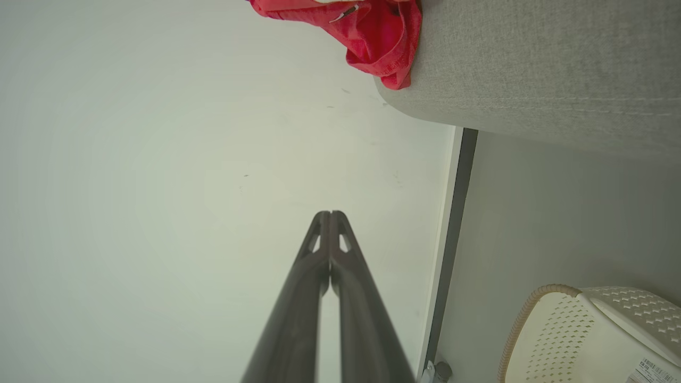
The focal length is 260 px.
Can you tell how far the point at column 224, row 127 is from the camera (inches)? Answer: 22.9 in
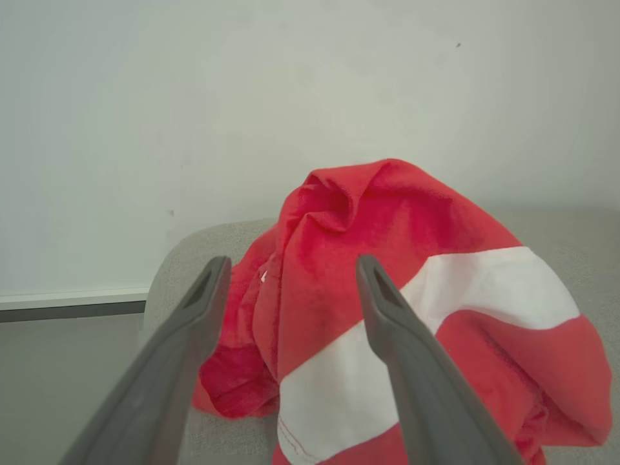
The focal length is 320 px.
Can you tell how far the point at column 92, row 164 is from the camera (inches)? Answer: 17.2 in
